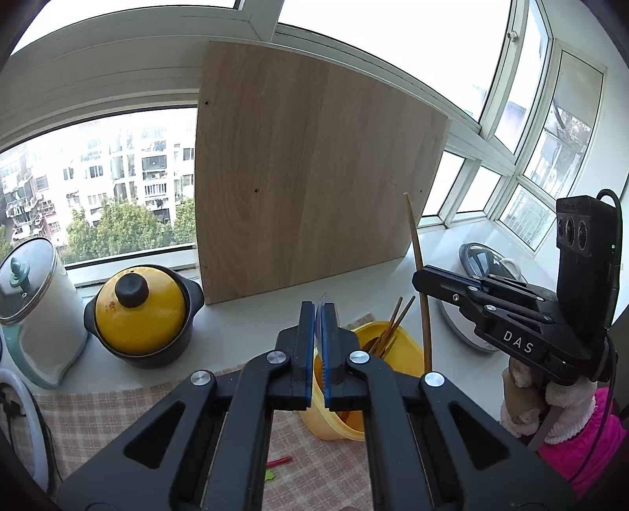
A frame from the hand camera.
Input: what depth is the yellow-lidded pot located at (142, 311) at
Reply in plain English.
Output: The range from the camera to the yellow-lidded pot located at (142, 311) is 25 centimeters.
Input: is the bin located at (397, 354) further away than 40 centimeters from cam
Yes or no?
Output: no
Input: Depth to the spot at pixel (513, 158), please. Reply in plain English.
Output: The spot at pixel (513, 158) sits 100 centimeters from the camera.
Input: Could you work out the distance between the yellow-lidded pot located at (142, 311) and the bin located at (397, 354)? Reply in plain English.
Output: The bin located at (397, 354) lies at a distance from the yellow-lidded pot located at (142, 311) of about 34 centimeters.
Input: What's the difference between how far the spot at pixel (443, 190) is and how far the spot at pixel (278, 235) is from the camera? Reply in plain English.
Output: The spot at pixel (443, 190) is more remote from the camera than the spot at pixel (278, 235) by 48 centimeters.
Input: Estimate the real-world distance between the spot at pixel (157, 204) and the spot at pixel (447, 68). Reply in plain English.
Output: The direct distance between the spot at pixel (157, 204) and the spot at pixel (447, 68) works out to 82 centimeters.
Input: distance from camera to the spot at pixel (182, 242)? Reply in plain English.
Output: The camera sees the spot at pixel (182, 242) at a depth of 45 centimeters.
